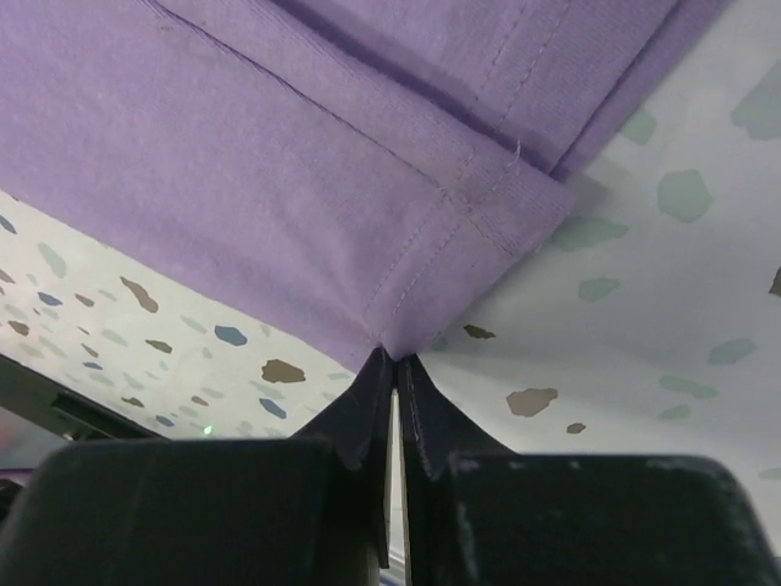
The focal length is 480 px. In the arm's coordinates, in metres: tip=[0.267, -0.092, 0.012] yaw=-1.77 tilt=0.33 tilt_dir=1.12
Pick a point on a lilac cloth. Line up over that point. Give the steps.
Lilac cloth: pixel (308, 161)
Where the gripper would land: (403, 341)
Offset right in the picture: about -0.023 m
Offset up in the picture: about 0.061 m
Picture right, in the arm's axes = (cos(yaw), sin(yaw)) = (cos(-1.77), sin(-1.77)) = (-0.198, -0.980)
Picture up, in the arm's axes = (-sin(yaw), cos(yaw)) = (0.980, -0.198)
Move = offset right * picture right + offset up * picture up = -0.023 * (-0.198, -0.980) + 0.061 * (0.980, -0.198) = (0.064, 0.010) m
Goal = tip + move = (0.267, -0.092) + (0.064, 0.010) = (0.331, -0.082) m
Length of the move = sqrt(0.064^2 + 0.010^2) = 0.065 m
Lined up already (within 0.02 m)? 0.065 >= 0.02, so no
